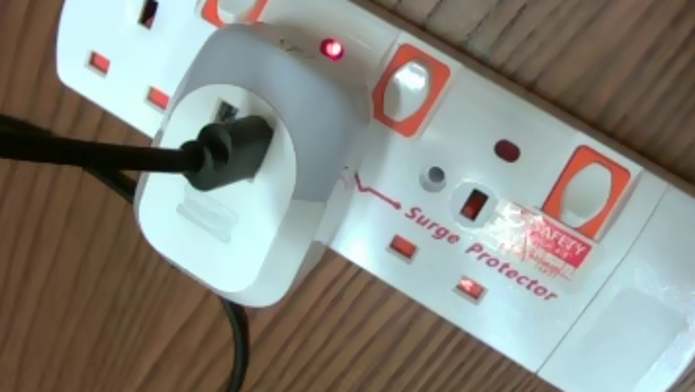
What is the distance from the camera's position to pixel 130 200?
238mm

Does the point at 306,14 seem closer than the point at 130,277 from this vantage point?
Yes

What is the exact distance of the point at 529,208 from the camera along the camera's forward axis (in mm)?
164

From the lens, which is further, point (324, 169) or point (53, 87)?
point (53, 87)

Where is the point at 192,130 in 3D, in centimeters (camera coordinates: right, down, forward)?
(-3.6, -1.5, 15.2)

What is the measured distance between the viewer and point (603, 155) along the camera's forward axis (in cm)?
15.9

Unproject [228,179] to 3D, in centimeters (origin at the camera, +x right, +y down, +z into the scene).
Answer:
(-2.5, -0.4, 13.9)

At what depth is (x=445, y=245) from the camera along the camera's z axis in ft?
0.57

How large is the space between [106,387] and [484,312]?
0.576 ft

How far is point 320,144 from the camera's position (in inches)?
5.82

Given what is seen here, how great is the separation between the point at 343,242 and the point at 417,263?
0.02 metres

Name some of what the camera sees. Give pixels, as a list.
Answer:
- white plug [233, 193]

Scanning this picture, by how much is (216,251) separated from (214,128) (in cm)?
4.0

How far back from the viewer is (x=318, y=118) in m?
0.15

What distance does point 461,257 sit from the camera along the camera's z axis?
174mm

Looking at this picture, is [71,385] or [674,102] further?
[71,385]

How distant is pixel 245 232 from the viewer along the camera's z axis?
6.17 inches
